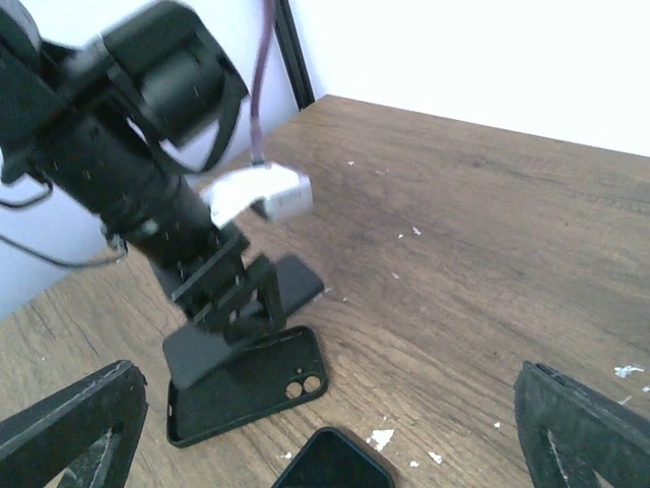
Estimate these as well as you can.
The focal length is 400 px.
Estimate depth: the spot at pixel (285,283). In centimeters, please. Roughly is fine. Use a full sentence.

The z-distance from the camera to the spot at pixel (285,283) is 36 cm.

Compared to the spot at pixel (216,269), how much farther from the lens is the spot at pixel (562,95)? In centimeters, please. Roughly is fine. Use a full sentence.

The additional distance from the camera to the spot at pixel (562,95), beyond the spot at pixel (216,269), is 22 cm.

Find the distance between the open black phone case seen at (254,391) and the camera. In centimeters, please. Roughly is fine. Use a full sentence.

The camera is separated from the open black phone case seen at (254,391) by 37 cm.

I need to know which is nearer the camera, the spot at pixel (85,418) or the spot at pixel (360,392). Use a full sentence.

Weighing the spot at pixel (85,418) against the spot at pixel (360,392) for camera distance, the nearer is the spot at pixel (85,418).

